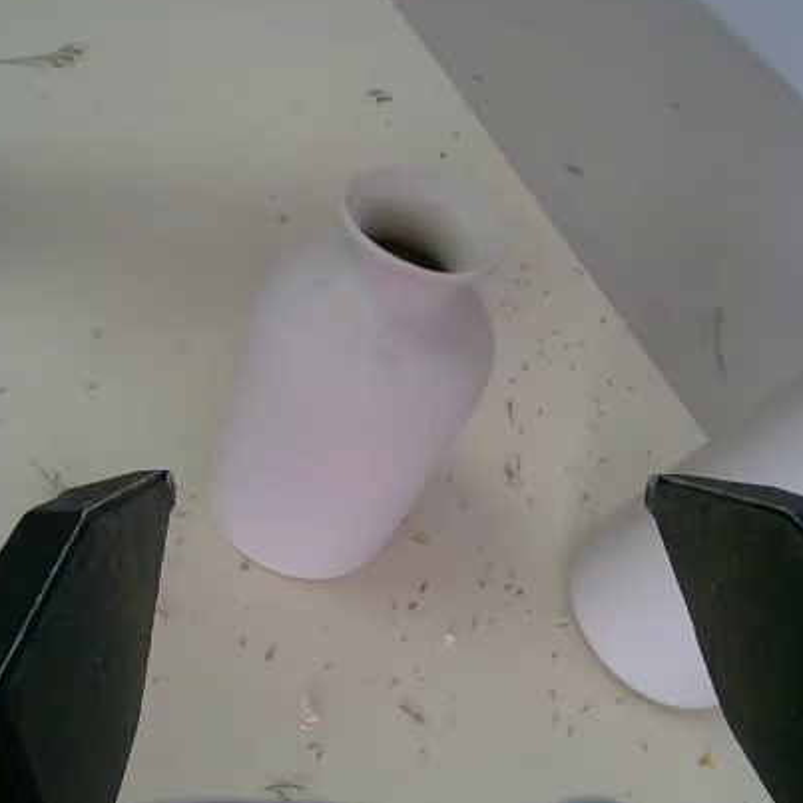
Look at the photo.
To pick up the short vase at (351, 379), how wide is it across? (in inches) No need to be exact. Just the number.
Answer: 3
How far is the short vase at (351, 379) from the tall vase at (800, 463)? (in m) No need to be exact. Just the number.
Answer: 0.14
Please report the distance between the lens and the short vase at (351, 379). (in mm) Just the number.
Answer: 218
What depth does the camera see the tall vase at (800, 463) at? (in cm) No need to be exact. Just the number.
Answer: 23
